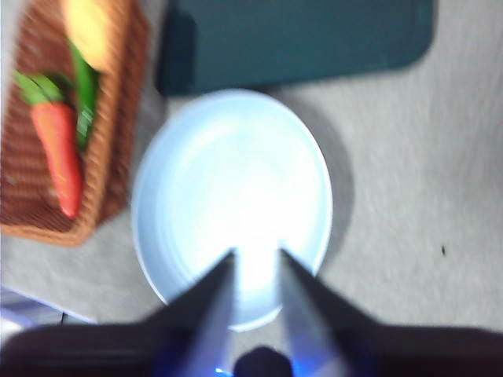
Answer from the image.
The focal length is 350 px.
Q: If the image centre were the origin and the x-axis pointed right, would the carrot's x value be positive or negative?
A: Negative.
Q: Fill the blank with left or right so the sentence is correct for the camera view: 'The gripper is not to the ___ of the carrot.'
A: Left.
